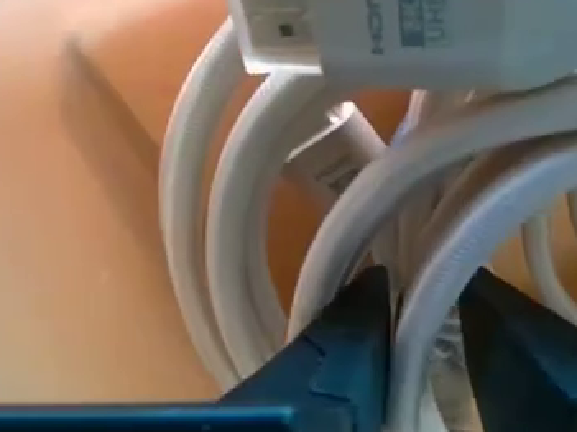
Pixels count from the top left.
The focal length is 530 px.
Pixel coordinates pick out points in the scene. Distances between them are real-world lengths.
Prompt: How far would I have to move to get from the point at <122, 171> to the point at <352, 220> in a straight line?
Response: about 2.4 inches

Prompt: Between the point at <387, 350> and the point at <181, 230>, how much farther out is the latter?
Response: about 1.0 inches

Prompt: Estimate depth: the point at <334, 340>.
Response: about 2.9 inches

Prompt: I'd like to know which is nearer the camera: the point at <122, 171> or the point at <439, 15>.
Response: the point at <439, 15>

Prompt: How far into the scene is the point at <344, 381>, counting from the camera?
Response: about 2.4 inches

